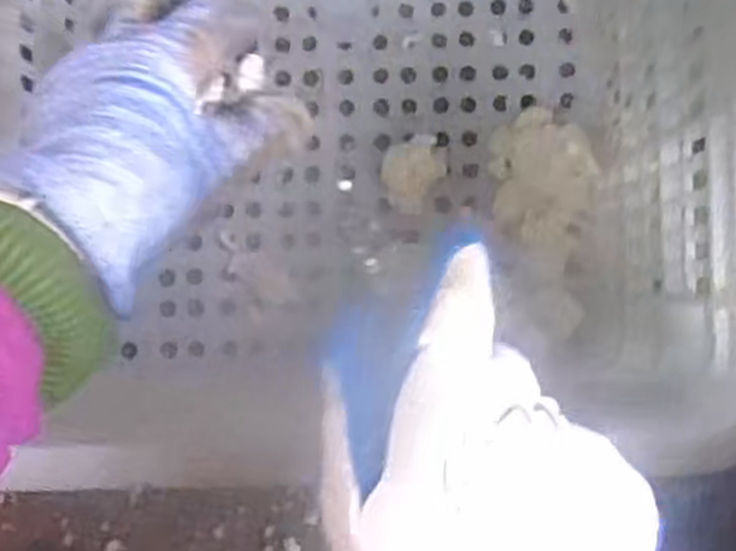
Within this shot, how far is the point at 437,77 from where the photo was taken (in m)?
0.65

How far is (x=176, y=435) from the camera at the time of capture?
649 mm

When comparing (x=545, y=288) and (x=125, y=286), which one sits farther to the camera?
(x=545, y=288)

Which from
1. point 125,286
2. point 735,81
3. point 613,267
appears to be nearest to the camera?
point 125,286

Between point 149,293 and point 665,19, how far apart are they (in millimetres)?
356

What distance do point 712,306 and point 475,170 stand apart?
0.792ft

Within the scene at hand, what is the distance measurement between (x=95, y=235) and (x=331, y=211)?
34.7 cm

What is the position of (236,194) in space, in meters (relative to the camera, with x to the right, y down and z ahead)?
(-0.085, -0.052, 0.649)

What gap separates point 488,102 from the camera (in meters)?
0.65

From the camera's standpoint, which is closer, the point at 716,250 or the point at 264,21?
the point at 716,250

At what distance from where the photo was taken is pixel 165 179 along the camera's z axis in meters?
0.33

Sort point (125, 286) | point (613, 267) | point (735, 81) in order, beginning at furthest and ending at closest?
point (613, 267)
point (735, 81)
point (125, 286)

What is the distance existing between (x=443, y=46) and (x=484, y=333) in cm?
42.3

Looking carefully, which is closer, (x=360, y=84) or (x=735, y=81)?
(x=735, y=81)

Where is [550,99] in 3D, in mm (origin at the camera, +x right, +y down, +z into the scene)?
(119, -114, 650)

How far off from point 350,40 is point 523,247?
17.6 cm

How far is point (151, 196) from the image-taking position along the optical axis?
320mm

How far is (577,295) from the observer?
2.087ft

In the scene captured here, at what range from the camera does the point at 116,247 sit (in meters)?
0.31

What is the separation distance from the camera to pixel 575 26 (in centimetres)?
64.7

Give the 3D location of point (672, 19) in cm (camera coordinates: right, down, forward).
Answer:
(15.0, -12.6, 49.0)

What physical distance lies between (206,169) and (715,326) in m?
0.23

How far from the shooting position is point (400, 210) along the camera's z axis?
636 millimetres
